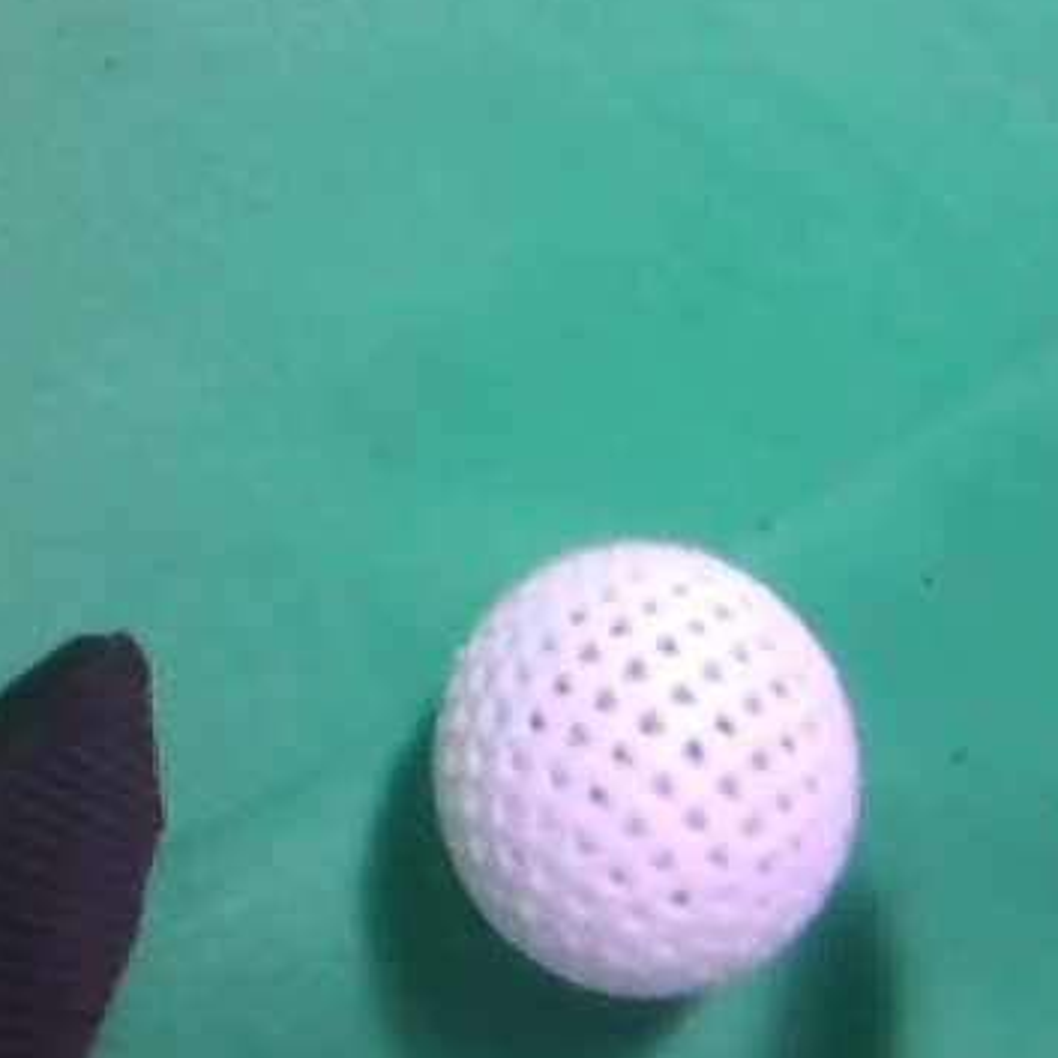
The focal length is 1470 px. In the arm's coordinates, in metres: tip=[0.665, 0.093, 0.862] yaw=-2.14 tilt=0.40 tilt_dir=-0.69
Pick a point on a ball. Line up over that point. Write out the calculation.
Ball: pixel (651, 762)
Going straight down, the gripper lands at: (634, 743)
Offset right in the picture ≈ 0.001 m
Offset up in the picture ≈ -0.002 m
Picture right, in the arm's axes = (cos(yaw), sin(yaw)) = (cos(-2.14), sin(-2.14)) = (-0.539, -0.842)
Picture up, in the arm's axes = (-sin(yaw), cos(yaw)) = (0.842, -0.539)
Move = offset right × picture right + offset up × picture up = 0.001 × (-0.539, -0.842) + (-0.002) × (0.842, -0.539) = (-0.002, 0.000) m
New position = tip + move = (0.665, 0.093) + (-0.002, 0.000) = (0.663, 0.093) m
Distance to move = √((-0.002)² + 0.000²) = 0.002 m
Already lined up (within 0.02 m)? 0.002 < 0.02, so yes
